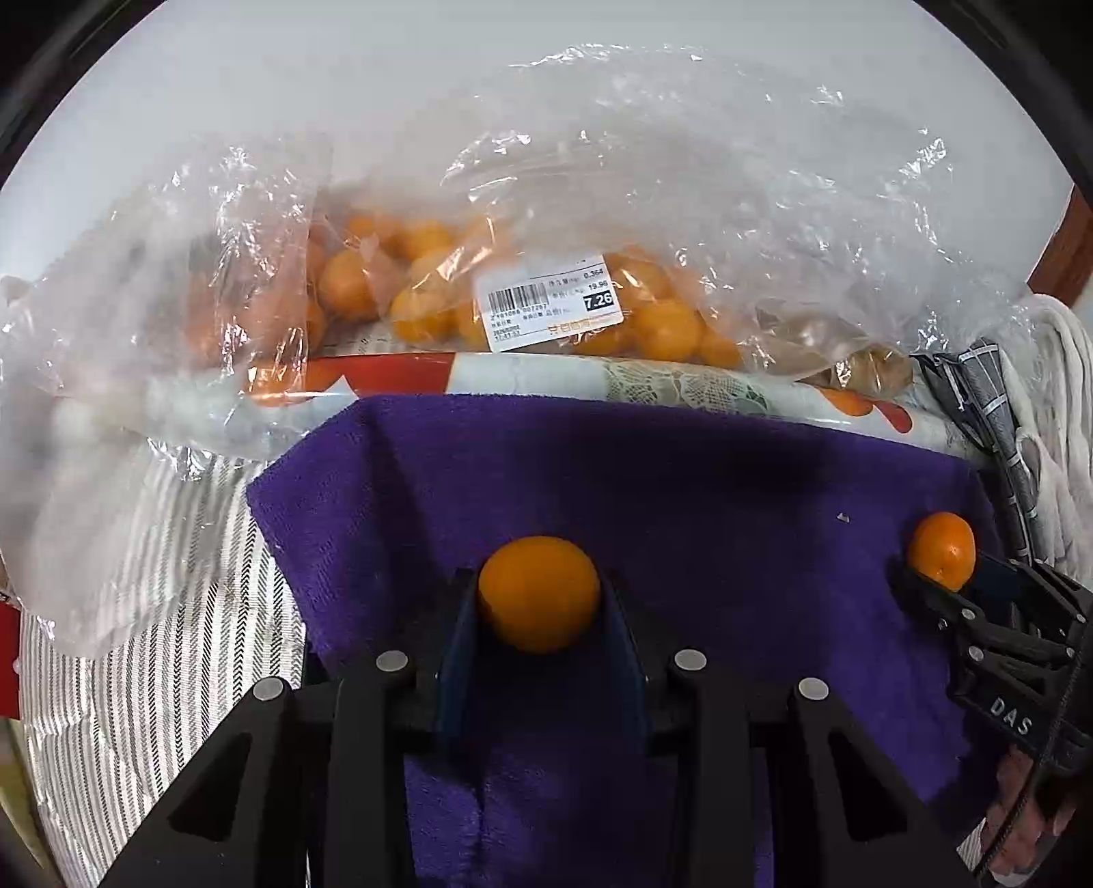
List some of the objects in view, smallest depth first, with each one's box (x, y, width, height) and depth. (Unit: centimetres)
- purple towel: [249, 396, 749, 492], 14.4 cm
- clear plastic bag: [330, 46, 698, 351], 16.1 cm

